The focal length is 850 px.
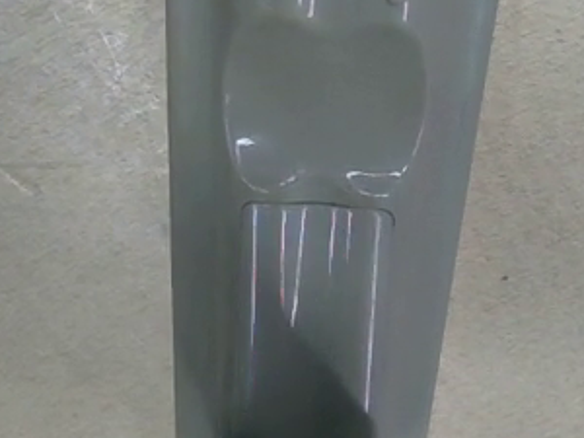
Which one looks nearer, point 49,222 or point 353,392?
point 353,392

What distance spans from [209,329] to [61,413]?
0.188 feet

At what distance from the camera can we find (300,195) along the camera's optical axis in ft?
0.432

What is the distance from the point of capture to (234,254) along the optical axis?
135 millimetres

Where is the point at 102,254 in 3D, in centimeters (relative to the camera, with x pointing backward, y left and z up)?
(-16.3, 3.6, -0.7)

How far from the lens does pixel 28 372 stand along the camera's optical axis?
17.7cm

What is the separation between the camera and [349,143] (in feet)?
0.428

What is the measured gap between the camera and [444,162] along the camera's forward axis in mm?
136

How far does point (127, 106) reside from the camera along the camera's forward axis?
5.92 inches

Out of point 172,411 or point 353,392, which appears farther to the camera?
point 172,411

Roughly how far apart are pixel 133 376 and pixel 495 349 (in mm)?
76

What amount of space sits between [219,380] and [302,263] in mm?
27

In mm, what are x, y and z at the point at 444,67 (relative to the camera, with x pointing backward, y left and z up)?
(-130, -23, 23)

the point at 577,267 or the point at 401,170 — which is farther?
the point at 577,267

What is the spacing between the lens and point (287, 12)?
0.401ft

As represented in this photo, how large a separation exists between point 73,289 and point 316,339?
5.6cm

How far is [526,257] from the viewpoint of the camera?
16.1 cm

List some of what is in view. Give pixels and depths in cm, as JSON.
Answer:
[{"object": "narrow battery cover strip", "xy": [314, 345], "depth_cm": 13.8}, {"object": "remote control", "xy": [339, 113], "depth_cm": 12.9}]
